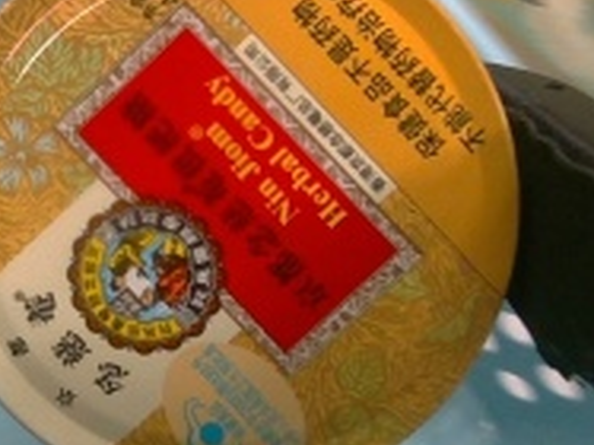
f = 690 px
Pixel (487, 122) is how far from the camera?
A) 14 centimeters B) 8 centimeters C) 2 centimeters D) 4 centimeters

B

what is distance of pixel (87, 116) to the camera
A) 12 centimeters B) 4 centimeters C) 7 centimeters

C

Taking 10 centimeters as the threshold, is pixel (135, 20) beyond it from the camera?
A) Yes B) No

B

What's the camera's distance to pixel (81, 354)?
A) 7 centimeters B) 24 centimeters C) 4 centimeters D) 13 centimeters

A

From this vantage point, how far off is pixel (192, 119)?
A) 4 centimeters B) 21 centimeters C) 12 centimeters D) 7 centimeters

D

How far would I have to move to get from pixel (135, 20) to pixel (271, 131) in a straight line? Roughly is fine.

2 centimeters

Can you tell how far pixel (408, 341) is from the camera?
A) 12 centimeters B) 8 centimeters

B

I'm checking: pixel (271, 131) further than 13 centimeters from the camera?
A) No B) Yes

A

